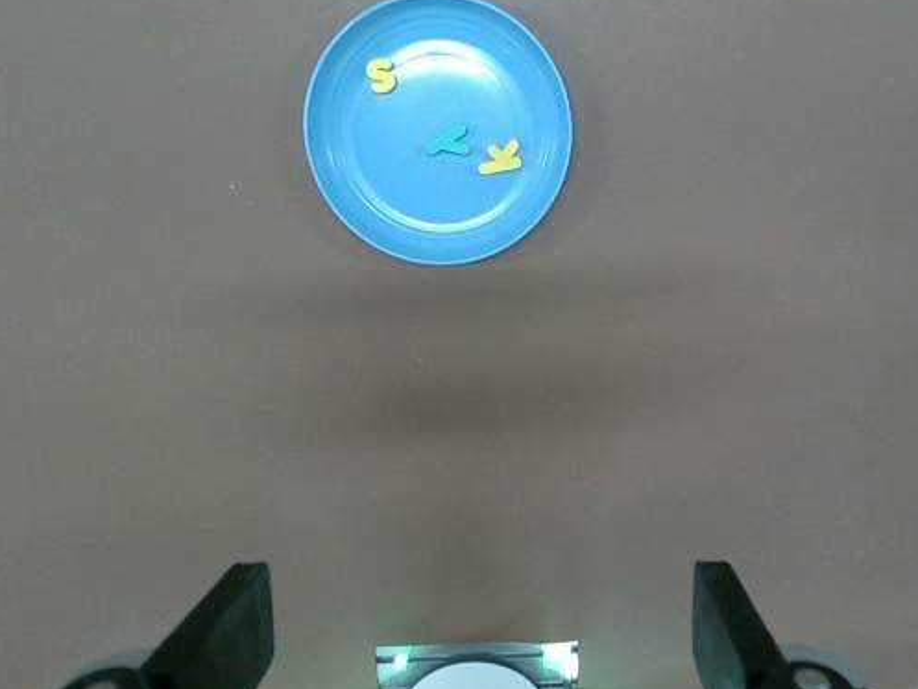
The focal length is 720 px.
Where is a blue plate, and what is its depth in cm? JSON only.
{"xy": [436, 115], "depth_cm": 54.1}
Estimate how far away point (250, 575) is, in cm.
14.0
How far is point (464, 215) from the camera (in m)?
0.562
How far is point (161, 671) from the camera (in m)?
0.113
